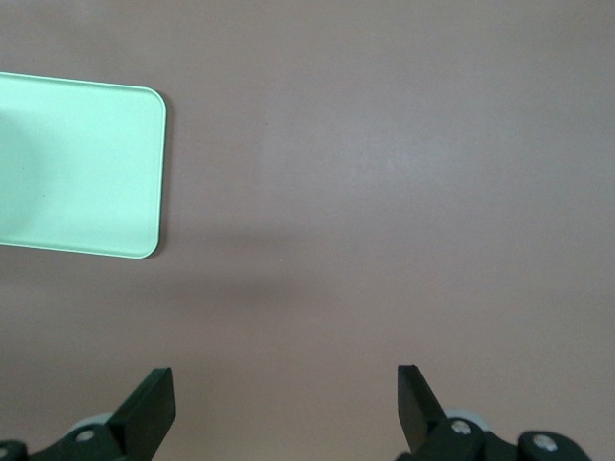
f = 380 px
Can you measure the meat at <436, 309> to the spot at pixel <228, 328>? Not in view.
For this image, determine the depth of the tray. Roughly 601 mm.
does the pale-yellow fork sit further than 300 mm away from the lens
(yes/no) No pale-yellow fork in view.
